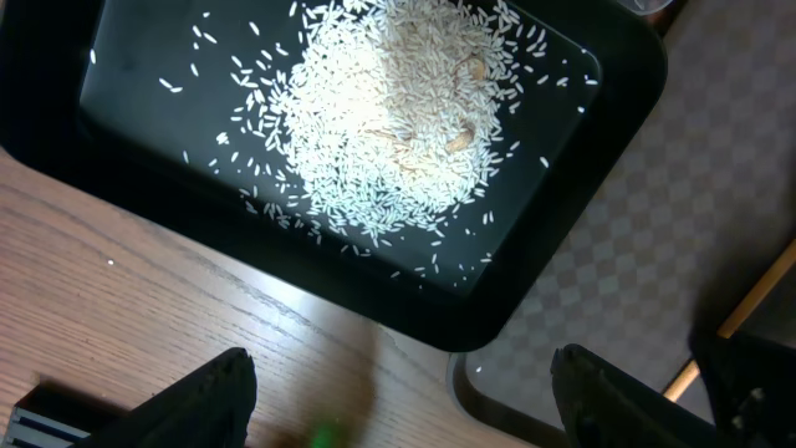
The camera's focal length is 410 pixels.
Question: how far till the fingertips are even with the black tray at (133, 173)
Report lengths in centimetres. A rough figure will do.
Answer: 14 cm.

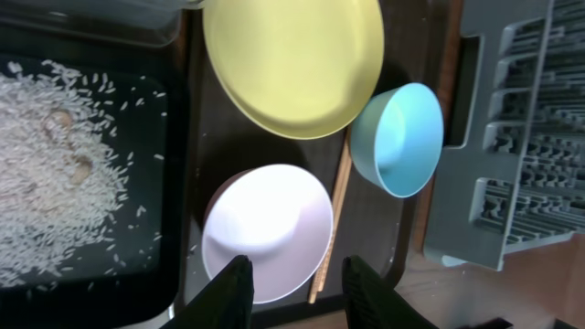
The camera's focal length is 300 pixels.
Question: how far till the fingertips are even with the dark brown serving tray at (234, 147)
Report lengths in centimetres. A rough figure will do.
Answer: 18 cm.

